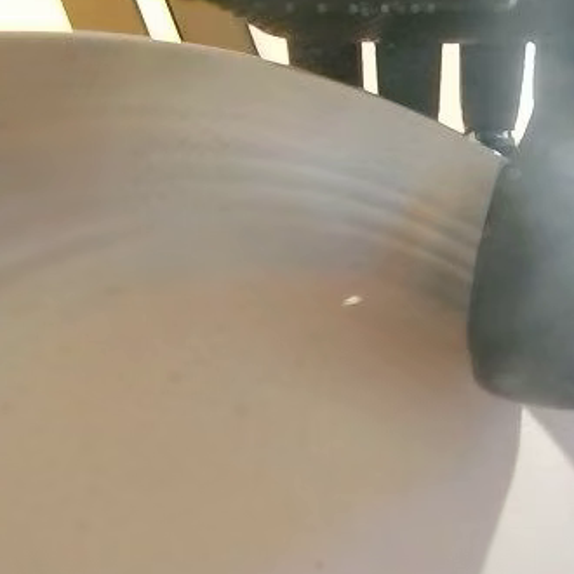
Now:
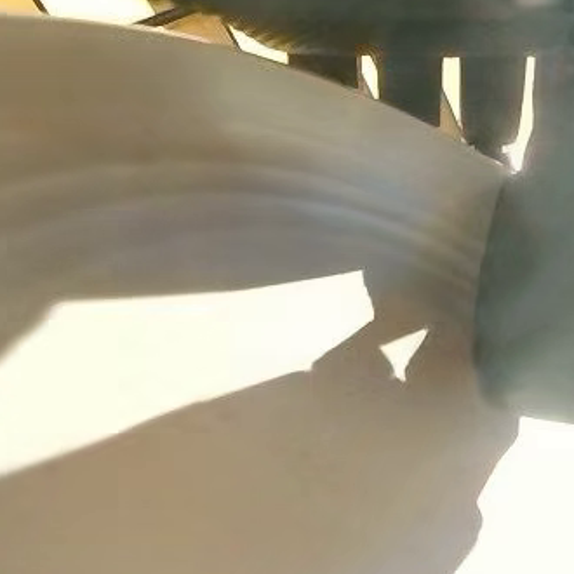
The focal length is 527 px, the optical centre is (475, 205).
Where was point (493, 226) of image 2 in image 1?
moved
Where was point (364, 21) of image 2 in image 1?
on the gripper
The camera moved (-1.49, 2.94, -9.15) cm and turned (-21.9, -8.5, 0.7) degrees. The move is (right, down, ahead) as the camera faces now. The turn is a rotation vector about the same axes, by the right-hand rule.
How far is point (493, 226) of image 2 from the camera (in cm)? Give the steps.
Match in image 1: it moved, so can't triangulate
Depth ≈ 9.7 cm
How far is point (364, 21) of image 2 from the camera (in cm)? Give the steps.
Match in image 1: it moves with the camera, so can't triangulate
Depth ≈ 7.1 cm
